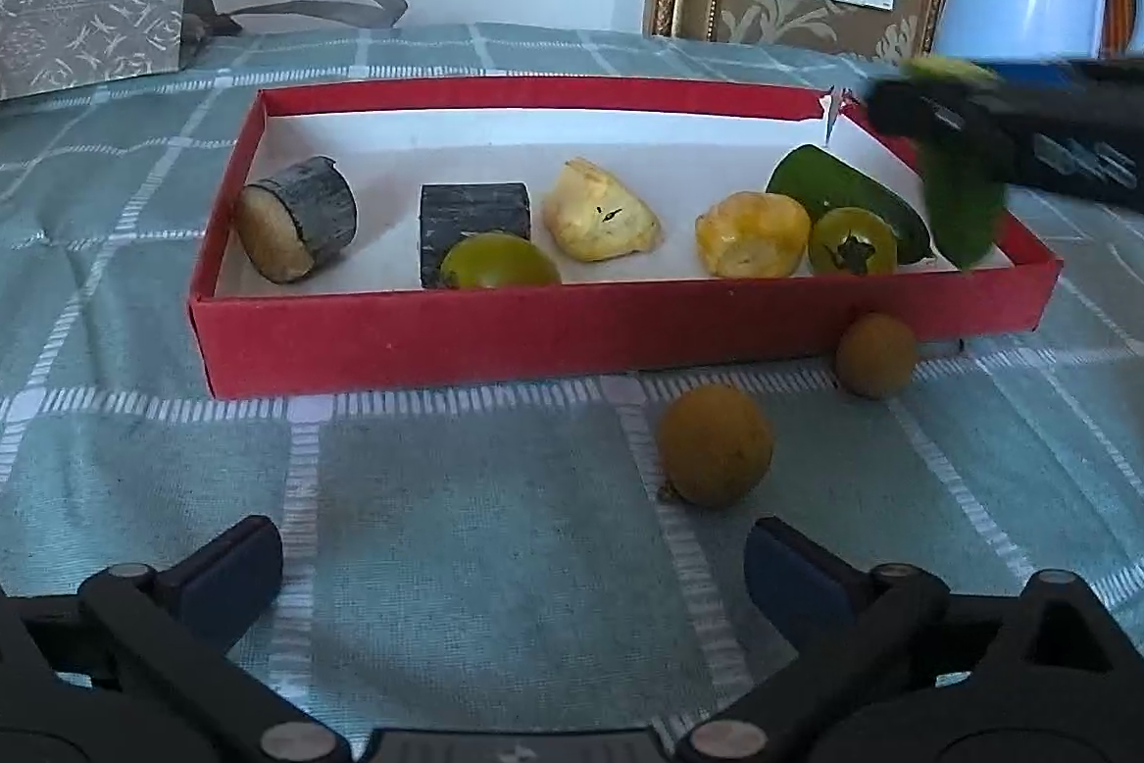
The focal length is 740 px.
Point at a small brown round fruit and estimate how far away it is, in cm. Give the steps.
Pixel: (716, 438)
Endpoints: (698, 387), (733, 504)
Size in pixels = sqrt((733 - 698)^2 + (504 - 387)^2) = 122 px
True size ≈ 3.0 cm
Depth = focal length * true size / size in pixels = 740 * 3.0 / 122 = 18.2 cm
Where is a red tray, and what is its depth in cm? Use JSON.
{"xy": [285, 340], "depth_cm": 18.6}
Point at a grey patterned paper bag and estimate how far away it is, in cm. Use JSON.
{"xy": [51, 4], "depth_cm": 38.8}
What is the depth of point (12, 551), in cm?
14.4
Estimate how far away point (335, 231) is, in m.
0.239
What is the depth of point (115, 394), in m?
0.191
